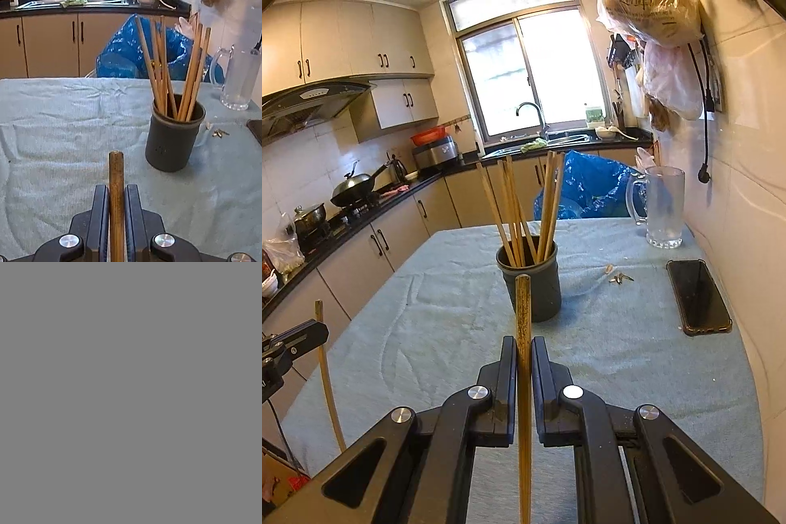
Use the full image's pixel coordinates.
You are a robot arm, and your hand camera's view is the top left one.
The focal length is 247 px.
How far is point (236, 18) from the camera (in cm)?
86.3
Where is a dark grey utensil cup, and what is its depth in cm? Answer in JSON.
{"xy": [173, 136], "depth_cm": 34.4}
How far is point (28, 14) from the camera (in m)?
1.371
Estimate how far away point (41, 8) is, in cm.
137.1
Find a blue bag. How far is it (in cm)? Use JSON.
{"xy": [132, 43], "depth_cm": 86.4}
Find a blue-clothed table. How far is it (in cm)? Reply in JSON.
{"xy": [46, 150], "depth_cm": 40.8}
